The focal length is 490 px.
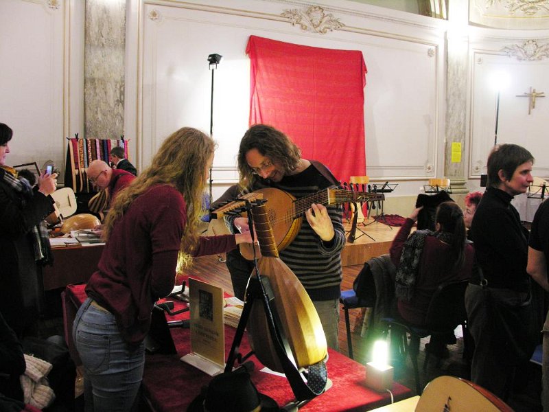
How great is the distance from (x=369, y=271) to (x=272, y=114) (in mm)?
5475

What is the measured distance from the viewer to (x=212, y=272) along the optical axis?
245 inches

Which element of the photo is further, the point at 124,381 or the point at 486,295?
the point at 486,295

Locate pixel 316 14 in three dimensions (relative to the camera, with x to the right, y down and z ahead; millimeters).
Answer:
(748, -3456, 8805)

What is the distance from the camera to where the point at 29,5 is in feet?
21.9

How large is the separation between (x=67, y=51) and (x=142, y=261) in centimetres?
641

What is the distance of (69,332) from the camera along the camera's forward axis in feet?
9.33

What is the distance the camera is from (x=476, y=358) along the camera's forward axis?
2604 mm

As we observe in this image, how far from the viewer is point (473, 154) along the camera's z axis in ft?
34.8

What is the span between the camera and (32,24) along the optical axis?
6695mm

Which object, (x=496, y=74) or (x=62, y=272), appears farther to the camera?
(x=496, y=74)

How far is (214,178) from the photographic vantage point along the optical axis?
803cm

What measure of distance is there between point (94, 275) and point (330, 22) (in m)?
8.36

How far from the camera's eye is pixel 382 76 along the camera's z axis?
963 cm

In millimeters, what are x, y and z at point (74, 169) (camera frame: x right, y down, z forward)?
(-2595, -467, 6340)

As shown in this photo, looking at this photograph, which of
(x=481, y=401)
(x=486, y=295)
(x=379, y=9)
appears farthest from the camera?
(x=379, y=9)

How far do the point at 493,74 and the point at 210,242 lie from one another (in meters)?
10.5

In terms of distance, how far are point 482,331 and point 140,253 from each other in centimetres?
191

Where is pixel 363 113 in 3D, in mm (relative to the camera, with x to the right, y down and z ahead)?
(1684, -1749, 9258)

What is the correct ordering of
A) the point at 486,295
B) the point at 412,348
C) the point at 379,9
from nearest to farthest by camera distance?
the point at 486,295
the point at 412,348
the point at 379,9

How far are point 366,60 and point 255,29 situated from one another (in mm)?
2390

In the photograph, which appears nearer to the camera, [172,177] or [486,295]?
[172,177]

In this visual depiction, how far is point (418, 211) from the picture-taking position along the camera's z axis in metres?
3.30
